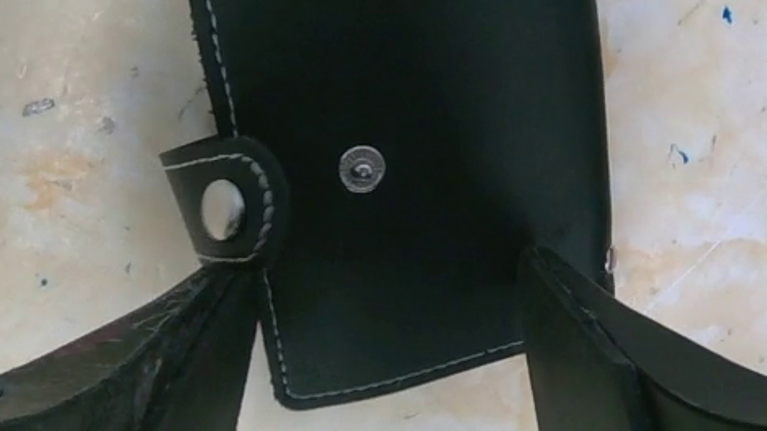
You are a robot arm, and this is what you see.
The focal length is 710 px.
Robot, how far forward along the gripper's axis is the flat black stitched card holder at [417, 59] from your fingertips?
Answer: roughly 20 millimetres
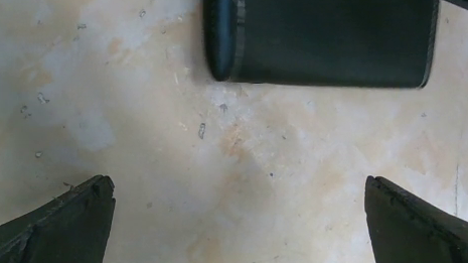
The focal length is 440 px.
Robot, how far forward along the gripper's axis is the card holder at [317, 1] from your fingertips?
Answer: roughly 68 millimetres
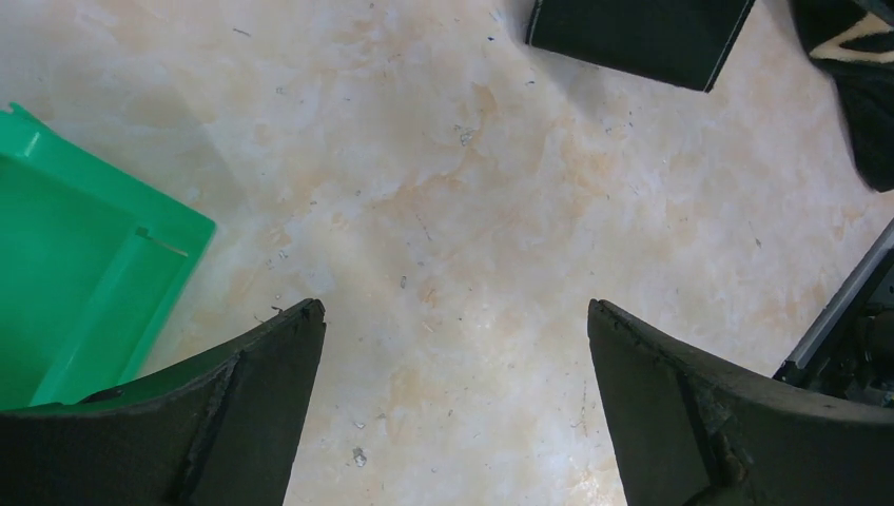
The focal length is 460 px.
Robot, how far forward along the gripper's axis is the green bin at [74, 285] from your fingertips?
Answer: roughly 23 millimetres
